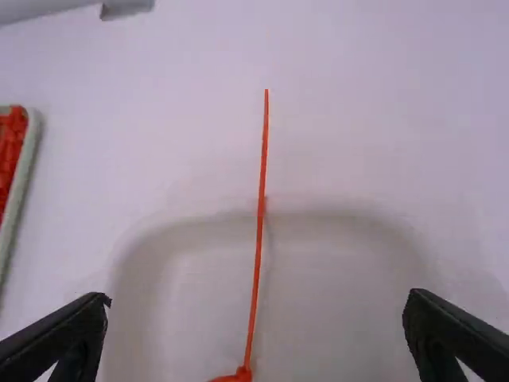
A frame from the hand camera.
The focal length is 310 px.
What is the fingertip distance to the tray at (22, 179)?
Answer: 0.276 meters
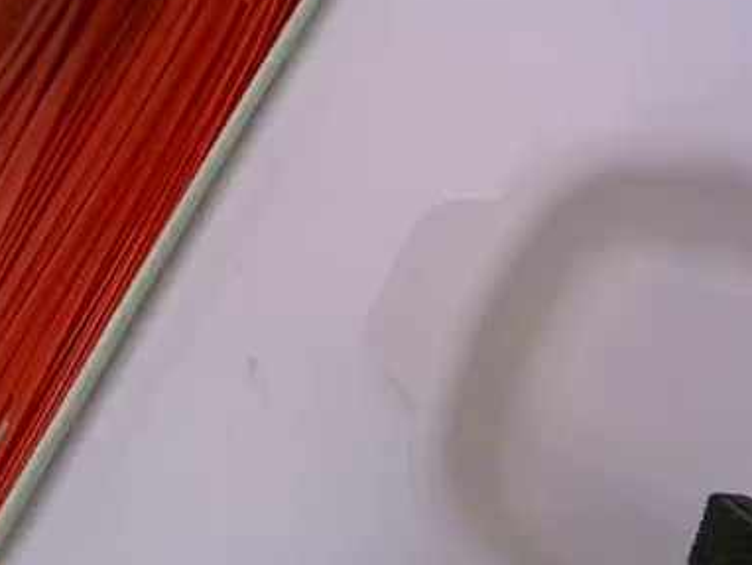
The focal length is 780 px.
What is the fingertip distance to the dish at (676, 373)?
Answer: 0.173 meters
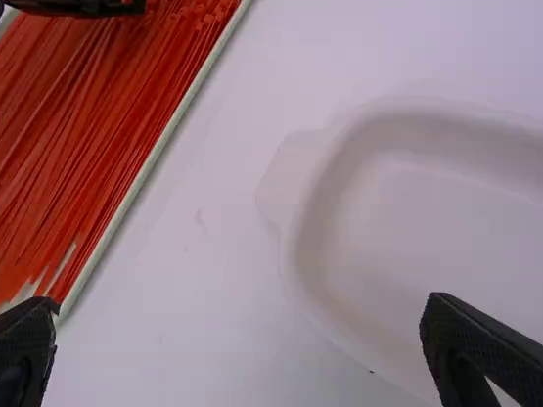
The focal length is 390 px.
What is the fingertip distance to the tray at (161, 138)?
Answer: 0.214 meters
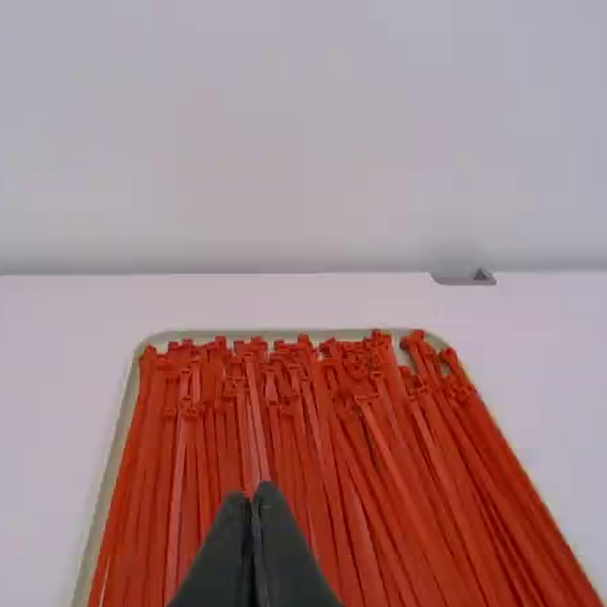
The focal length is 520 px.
What is the fingertip distance to the tray at (134, 380)?
Answer: 0.320 meters
